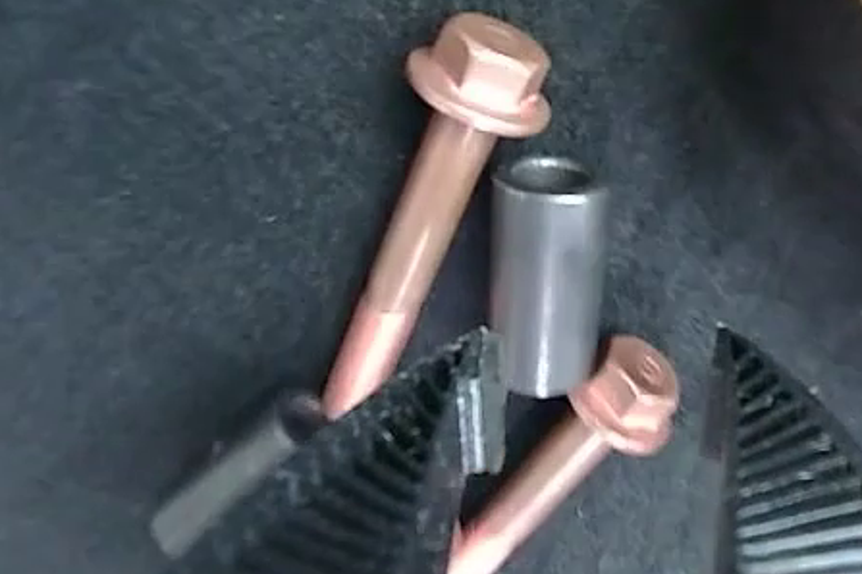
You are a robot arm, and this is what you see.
If I'm looking through this camera, how far away is the black cloth, in mm? No need to be exact. Number only. Answer: 138
Find the true width of the dark sleeve. Answer in mm. No need to be exact. Number only. Answer: 19
The dark sleeve, length end to end, in mm? No need to be exact. Number only. Answer: 40
